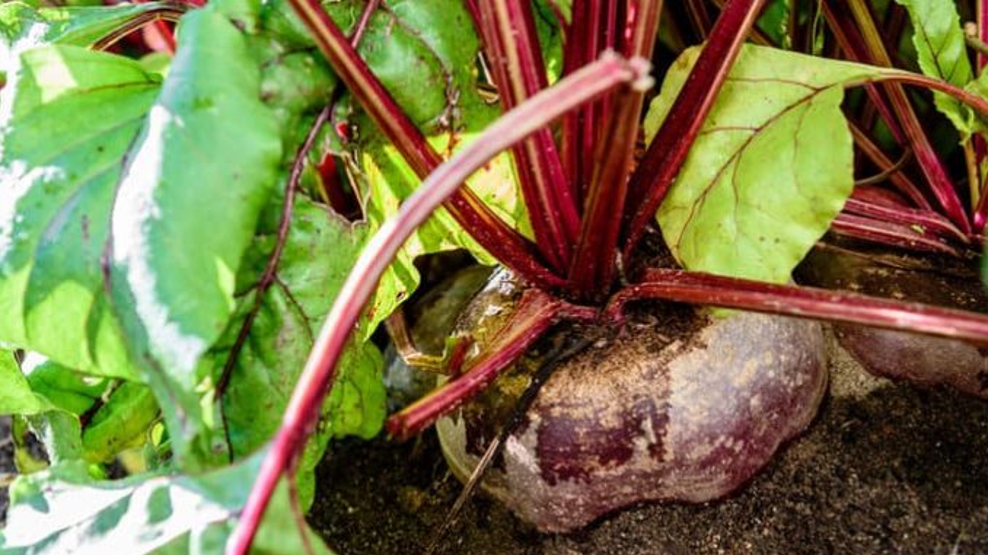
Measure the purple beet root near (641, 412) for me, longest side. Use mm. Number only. 102
